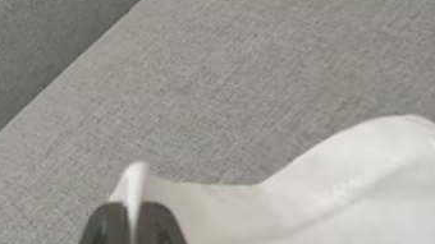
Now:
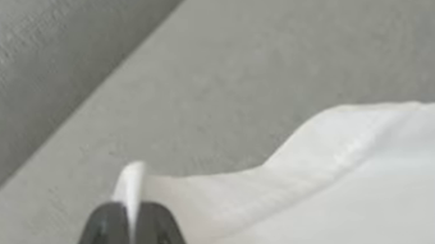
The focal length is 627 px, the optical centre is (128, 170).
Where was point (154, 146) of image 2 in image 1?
[129, 143]
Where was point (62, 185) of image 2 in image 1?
[21, 181]
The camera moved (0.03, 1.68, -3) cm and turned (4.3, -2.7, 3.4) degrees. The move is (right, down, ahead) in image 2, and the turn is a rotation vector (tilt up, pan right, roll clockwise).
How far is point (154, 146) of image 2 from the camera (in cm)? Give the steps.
Match in image 1: (129, 143)
Lens distortion: small
Without the rotation = (129, 143) rotated by (-4.3, 2.7, -3.4) degrees = (158, 189)
Disparity in y = 189 − 146 = 43 px
Pixels from centre = 189 − 170 = 19 px
Depth = (focal length × move down − pixels from centre × move ahead) / disparity = (627 × 1.68 − 19 × (-3)) / 43 = (1053.36 − (-57)) / 43 = 1110.36 / 43 = 25.8 cm
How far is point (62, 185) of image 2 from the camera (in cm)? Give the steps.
Match in image 1: (21, 181)
Lens distortion: small
Without the rotation = (21, 181) rotated by (-4.3, 2.7, -3.4) degrees = (53, 233)
Disparity in y = 233 − 185 = 48 px
Pixels from centre = 233 − 170 = 63 px
Depth = (focal length × move down − pixels from centre × move ahead) / disparity = (627 × 1.68 − 63 × (-3)) / 48 = (1053.36 − (-189)) / 48 = 1242.36 / 48 = 25.9 cm
